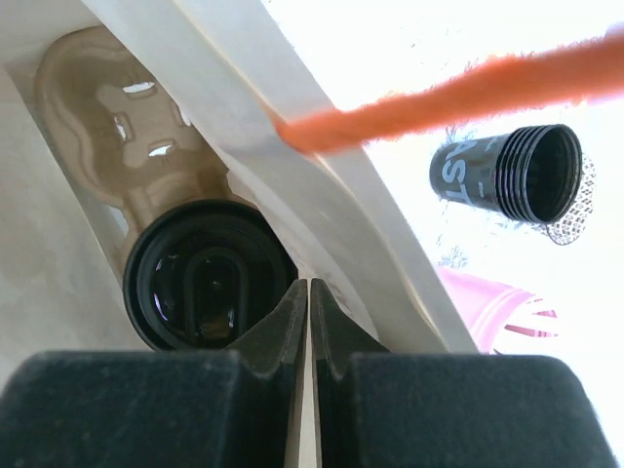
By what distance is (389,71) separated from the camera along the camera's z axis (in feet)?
1.25

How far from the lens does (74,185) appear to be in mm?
266

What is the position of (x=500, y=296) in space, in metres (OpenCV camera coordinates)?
(0.150, 0.047, 0.303)

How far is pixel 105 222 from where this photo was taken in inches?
10.95

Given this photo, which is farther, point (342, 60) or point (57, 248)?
point (342, 60)

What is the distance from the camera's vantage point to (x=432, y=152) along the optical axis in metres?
0.43

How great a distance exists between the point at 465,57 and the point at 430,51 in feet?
0.18

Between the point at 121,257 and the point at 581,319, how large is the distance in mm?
609

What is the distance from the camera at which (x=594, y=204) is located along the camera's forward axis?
56.1 cm

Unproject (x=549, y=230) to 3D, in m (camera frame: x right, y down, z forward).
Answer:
(0.303, -0.010, 0.486)

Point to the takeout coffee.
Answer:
(207, 278)

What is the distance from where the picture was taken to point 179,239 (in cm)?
20.4

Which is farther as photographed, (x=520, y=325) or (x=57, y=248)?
(x=520, y=325)

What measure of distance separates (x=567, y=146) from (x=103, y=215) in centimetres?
40.3

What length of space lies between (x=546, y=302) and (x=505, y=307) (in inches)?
1.70

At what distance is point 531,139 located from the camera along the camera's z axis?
321 mm

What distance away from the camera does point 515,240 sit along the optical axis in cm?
53.1

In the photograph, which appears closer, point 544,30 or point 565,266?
point 544,30
